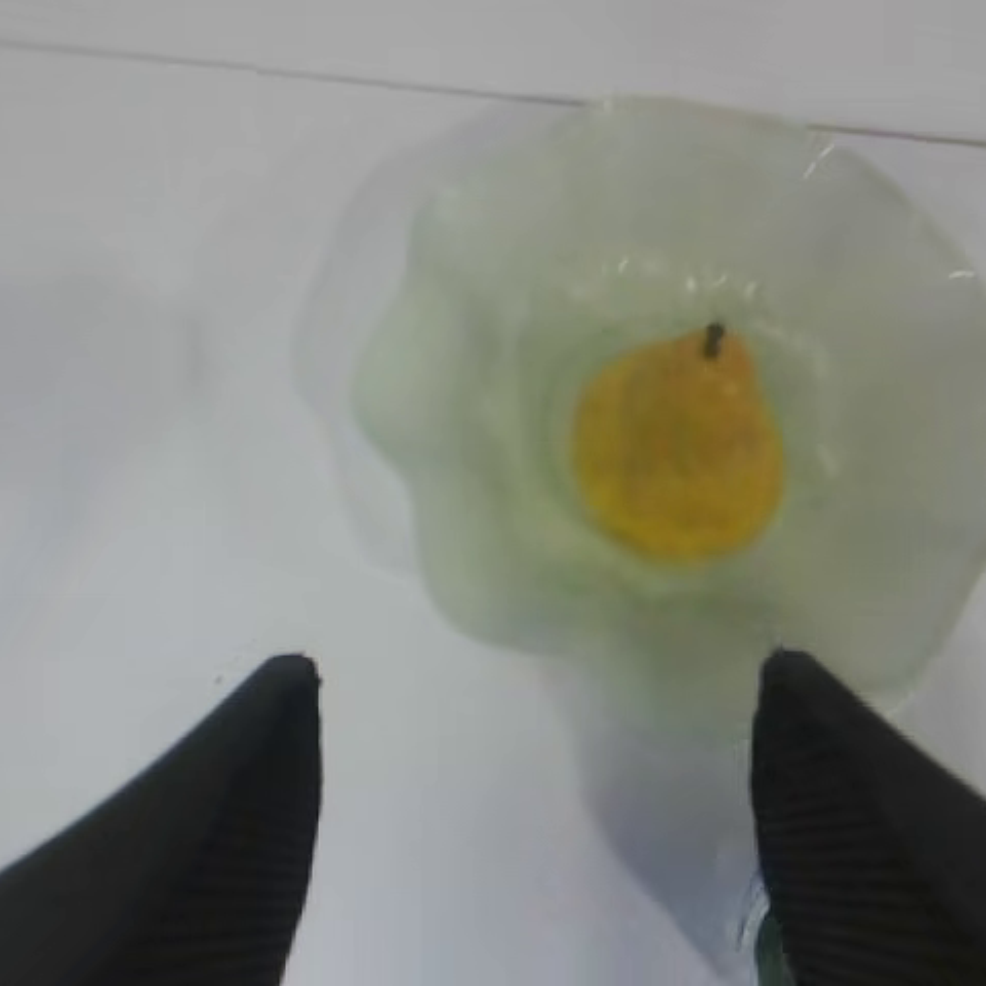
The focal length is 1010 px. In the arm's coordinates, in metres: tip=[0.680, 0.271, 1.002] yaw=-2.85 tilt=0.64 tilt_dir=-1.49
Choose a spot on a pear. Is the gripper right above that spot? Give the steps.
Pear: at (676, 446)
Spot straight below the gripper: (424, 722)
Gap right in the image: about 0.068 m
Gap up in the image: about 0.079 m
Image right, in the arm's axes = (cos(yaw), sin(yaw)) = (cos(-2.85), sin(-2.85)) = (-0.958, -0.287)
Image up, in the arm's axes = (-sin(yaw), cos(yaw)) = (0.287, -0.958)
Move = gap right * image right + gap up * image up = 0.068 * (-0.958, -0.287) + 0.079 * (0.287, -0.958) = (-0.042, -0.095) m
New position = tip + move = (0.680, 0.271) + (-0.042, -0.095) = (0.638, 0.176) m
Length of the move = sqrt((-0.042)^2 + (-0.095)^2) = 0.104 m
Lined up (within 0.02 m)? 0.104 >= 0.02, so no
